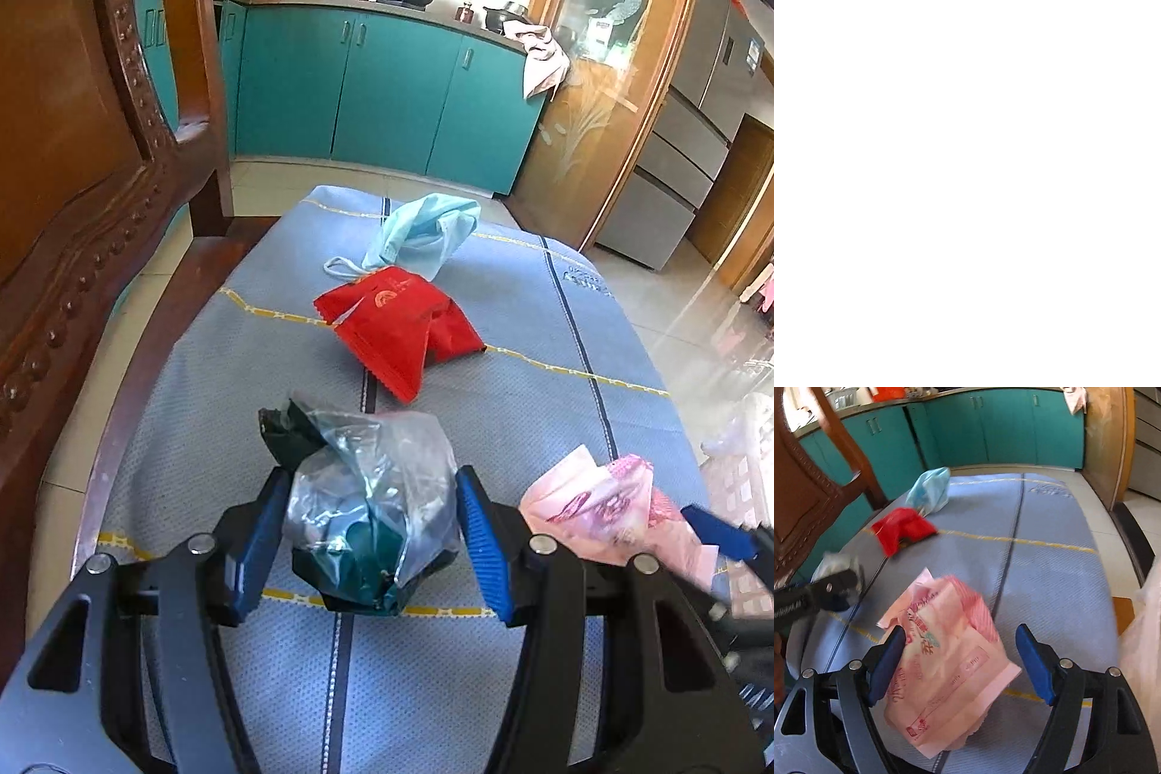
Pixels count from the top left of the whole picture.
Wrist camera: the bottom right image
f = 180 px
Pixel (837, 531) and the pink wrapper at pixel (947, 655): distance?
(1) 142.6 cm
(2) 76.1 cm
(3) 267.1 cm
(2) 76.1 cm
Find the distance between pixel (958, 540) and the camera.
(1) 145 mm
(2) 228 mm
(2) 228 mm
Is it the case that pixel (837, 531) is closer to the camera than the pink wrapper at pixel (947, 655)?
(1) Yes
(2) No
(2) No
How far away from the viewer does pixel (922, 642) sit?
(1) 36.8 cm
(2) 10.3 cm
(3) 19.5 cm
(2) 10.3 cm
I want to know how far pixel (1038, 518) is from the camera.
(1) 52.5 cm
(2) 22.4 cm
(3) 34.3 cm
(2) 22.4 cm
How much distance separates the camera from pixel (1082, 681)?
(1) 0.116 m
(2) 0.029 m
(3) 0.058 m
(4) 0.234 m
(3) 0.058 m
